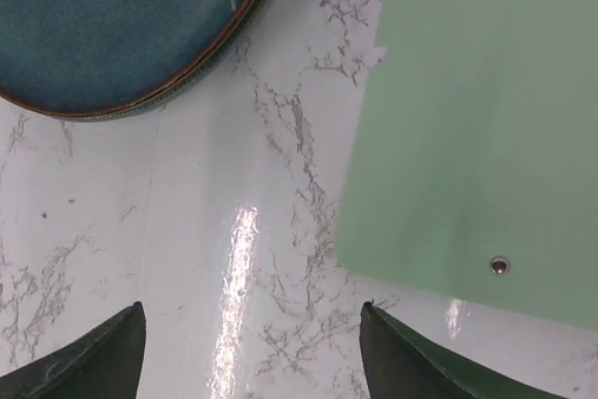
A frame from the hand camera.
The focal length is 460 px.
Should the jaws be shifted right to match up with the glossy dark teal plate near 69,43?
no

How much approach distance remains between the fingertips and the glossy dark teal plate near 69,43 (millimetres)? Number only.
155

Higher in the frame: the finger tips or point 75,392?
the finger tips

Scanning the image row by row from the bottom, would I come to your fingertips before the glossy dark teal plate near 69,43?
yes

